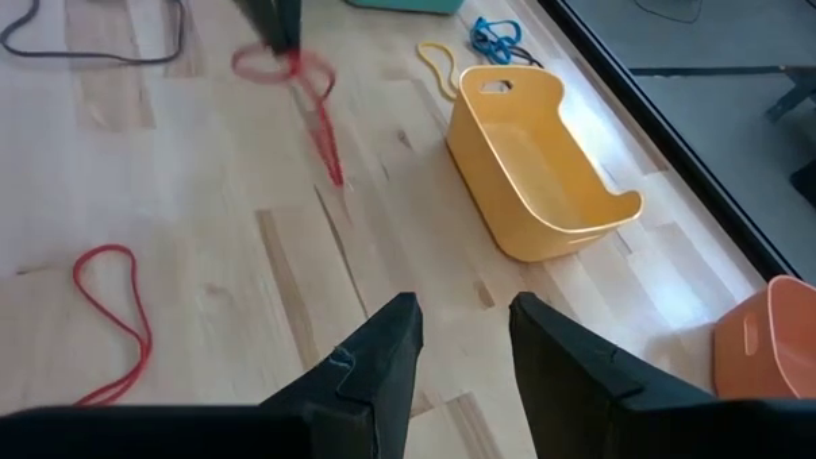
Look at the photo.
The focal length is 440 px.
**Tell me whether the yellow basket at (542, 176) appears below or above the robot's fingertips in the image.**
Above

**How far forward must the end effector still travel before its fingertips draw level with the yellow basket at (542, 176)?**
27.7 cm

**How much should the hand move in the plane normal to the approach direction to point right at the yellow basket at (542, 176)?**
Right 8.5 cm, then down 2.7 cm

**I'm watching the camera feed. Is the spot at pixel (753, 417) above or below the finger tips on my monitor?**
Below

